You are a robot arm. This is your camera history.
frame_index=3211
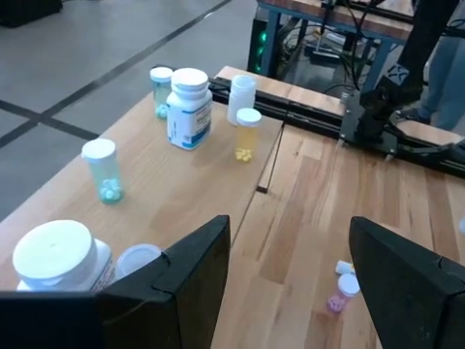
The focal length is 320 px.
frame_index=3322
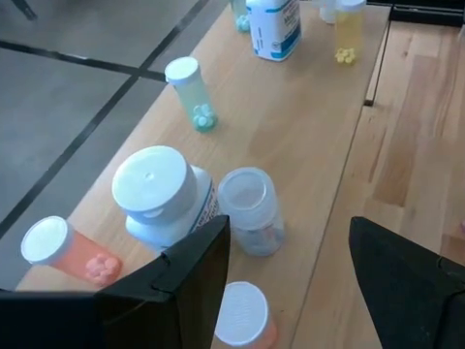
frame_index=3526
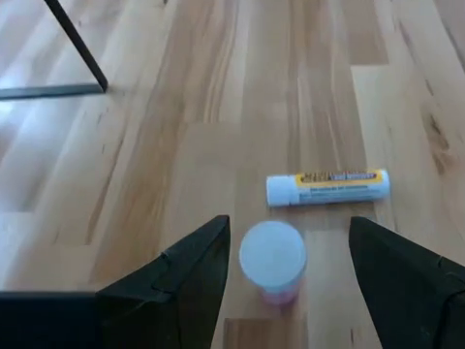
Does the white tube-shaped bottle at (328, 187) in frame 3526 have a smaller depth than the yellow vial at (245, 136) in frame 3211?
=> Yep.
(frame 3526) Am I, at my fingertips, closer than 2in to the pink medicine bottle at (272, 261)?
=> Yep.
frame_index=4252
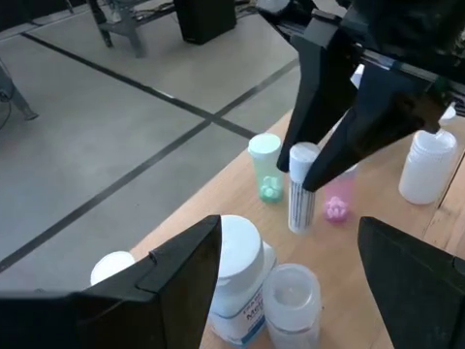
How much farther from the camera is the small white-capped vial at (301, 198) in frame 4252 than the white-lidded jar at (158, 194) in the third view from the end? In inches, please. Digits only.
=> 2.4
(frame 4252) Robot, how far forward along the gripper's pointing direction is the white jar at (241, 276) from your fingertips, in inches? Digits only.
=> 1.4
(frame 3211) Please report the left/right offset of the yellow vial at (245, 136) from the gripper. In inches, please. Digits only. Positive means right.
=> -1.4
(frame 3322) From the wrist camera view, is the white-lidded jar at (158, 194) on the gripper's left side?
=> Yep.
